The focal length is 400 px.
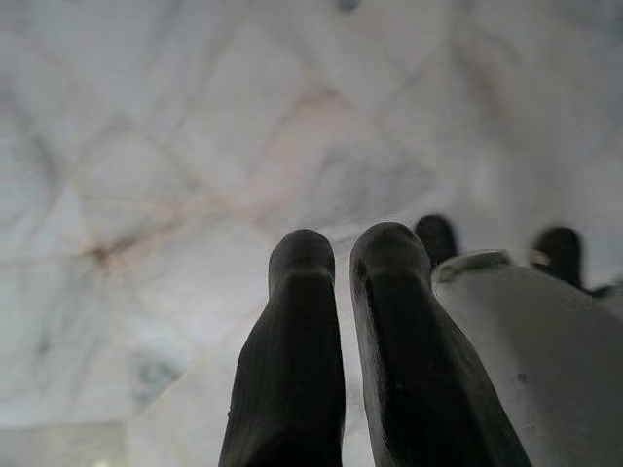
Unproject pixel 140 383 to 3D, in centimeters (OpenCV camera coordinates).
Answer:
(-30.8, 26.7, 70.3)

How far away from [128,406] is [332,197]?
1.714 feet

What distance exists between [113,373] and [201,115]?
0.477 meters

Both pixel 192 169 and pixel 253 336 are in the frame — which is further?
pixel 192 169

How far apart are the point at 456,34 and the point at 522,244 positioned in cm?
32.8

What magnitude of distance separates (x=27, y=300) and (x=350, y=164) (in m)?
0.618

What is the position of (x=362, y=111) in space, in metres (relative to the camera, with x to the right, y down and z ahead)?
(0.073, -0.185, 0.608)

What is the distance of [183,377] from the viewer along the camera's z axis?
69.1cm

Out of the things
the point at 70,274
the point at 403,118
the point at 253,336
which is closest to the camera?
the point at 253,336

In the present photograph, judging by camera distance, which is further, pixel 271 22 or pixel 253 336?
pixel 271 22

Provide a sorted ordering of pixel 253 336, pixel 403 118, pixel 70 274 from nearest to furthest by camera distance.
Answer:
pixel 253 336 < pixel 403 118 < pixel 70 274

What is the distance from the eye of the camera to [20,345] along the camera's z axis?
724 mm

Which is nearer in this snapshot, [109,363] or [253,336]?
[253,336]

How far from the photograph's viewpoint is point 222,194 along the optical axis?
2.116ft

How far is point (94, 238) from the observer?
67.7 cm

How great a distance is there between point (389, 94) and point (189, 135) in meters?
0.321

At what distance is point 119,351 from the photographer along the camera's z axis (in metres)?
0.699

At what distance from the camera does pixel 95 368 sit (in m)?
0.710

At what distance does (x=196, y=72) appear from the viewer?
634 mm

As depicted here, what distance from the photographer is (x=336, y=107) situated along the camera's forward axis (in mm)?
612

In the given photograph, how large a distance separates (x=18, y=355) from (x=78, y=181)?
34.6 centimetres

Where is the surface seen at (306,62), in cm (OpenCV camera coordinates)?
(-1.3, -26.1, 61.0)

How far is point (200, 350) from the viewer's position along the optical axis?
26.83 inches
